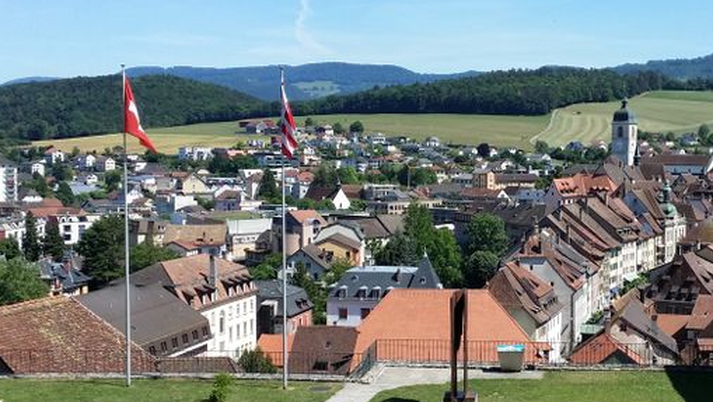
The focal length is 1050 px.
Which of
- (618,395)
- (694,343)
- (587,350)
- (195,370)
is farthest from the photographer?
(694,343)

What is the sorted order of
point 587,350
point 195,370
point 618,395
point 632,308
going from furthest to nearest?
point 632,308
point 587,350
point 195,370
point 618,395

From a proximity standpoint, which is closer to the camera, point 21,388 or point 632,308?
point 21,388

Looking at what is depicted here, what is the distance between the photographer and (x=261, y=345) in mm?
60299

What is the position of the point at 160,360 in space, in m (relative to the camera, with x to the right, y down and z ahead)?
(-5.47, 4.50, 30.28)

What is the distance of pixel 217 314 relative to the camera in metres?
80.9

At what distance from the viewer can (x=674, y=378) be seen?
25.9 m

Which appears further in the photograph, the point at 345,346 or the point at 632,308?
the point at 632,308

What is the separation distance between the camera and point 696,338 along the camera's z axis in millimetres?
56992

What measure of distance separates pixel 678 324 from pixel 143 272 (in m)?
38.0

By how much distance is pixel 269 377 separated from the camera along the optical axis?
1023 inches

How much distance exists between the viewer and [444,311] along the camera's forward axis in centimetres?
4543

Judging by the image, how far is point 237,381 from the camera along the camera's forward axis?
2526cm

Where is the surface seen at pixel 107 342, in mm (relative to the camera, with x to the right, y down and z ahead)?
(-7841, 4486, 34254)

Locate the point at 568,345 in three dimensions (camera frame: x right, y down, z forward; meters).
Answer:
(14.61, 9.99, 71.28)

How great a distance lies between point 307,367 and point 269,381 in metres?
26.8

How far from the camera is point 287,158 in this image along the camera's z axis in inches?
1030

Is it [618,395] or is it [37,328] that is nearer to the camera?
[618,395]

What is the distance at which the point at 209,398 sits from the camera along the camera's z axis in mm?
22940

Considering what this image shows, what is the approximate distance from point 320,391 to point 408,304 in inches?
850

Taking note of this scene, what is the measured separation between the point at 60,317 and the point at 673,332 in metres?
41.0

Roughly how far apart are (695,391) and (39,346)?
18919 millimetres

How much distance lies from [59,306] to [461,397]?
1675 centimetres
